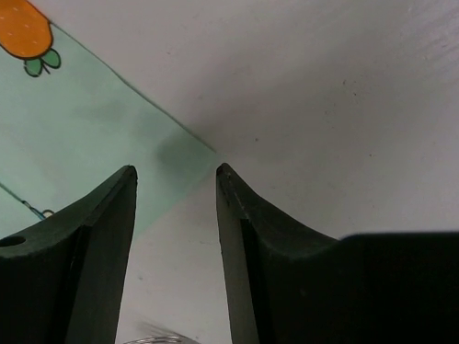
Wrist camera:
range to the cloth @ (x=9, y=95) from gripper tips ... 10 centimetres.
